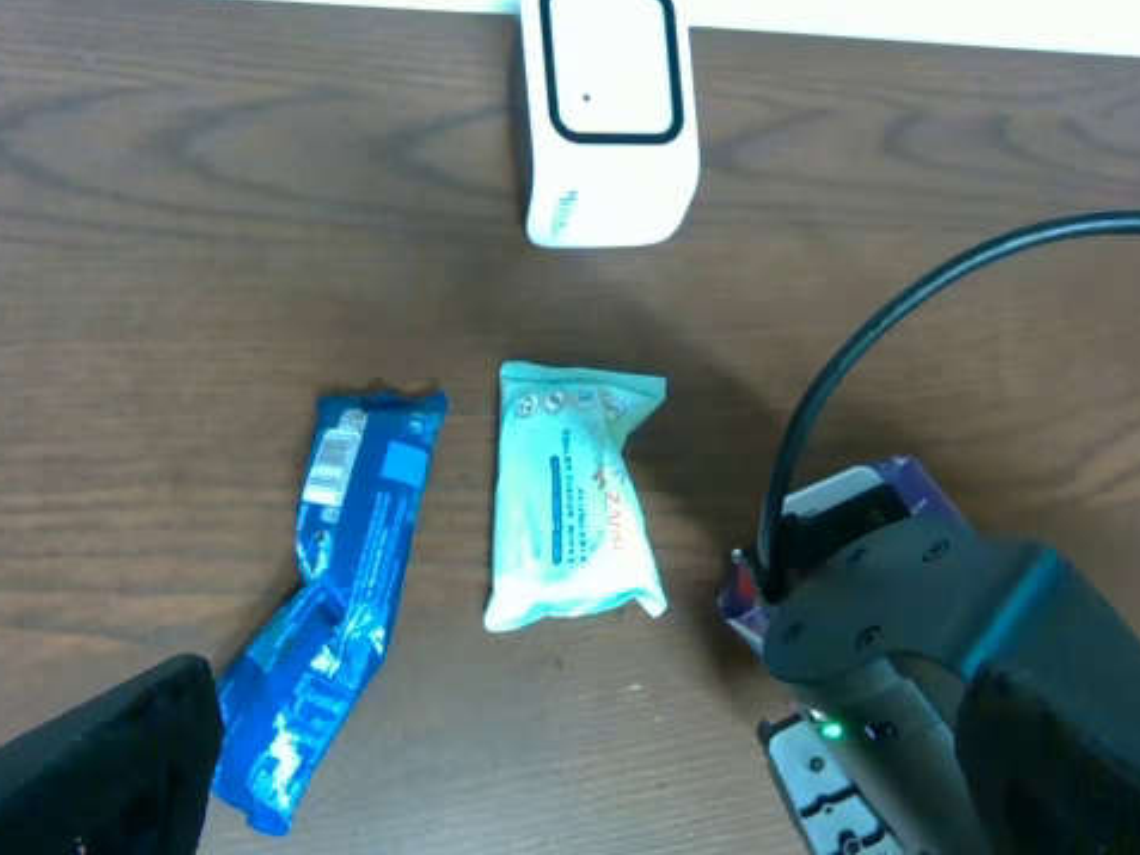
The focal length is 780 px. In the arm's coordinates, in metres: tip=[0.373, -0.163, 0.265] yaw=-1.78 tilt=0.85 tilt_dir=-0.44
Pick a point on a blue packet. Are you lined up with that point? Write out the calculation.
Blue packet: pixel (295, 684)
Spot straight below the gripper: (422, 717)
Error right in the image ~ -0.053 m
Error up in the image ~ 0.011 m
Image right, in the arm's axes = (cos(yaw), sin(yaw)) = (cos(-1.78), sin(-1.78)) = (-0.208, -0.978)
Image up, in the arm's axes = (-sin(yaw), cos(yaw)) = (0.978, -0.208)
Move = error right * image right + error up * image up = -0.053 * (-0.208, -0.978) + 0.011 * (0.978, -0.208) = (0.022, 0.050) m
Target = tip + move = (0.373, -0.163) + (0.022, 0.050) = (0.395, -0.113) m
Length of the move = sqrt(0.022**2 + 0.050**2) = 0.055 m
Lined up (within 0.02 m)? 0.055 >= 0.02, so no
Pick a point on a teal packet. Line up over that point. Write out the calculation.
Teal packet: pixel (574, 567)
Spot straight below the gripper: (422, 717)
Error right in the image ~ 0.058 m
Error up in the image ~ 0.062 m
Image right, in the arm's axes = (cos(yaw), sin(yaw)) = (cos(-1.78), sin(-1.78)) = (-0.208, -0.978)
Image up, in the arm's axes = (-sin(yaw), cos(yaw)) = (0.978, -0.208)
Move = error right * image right + error up * image up = 0.058 * (-0.208, -0.978) + 0.062 * (0.978, -0.208) = (0.049, -0.070) m
Target = tip + move = (0.373, -0.163) + (0.049, -0.070) = (0.422, -0.233) m
Length of the move = sqrt(0.049**2 + (-0.070)**2) = 0.085 m
Lined up before moving (within 0.02 m)? 0.085 >= 0.02, so no
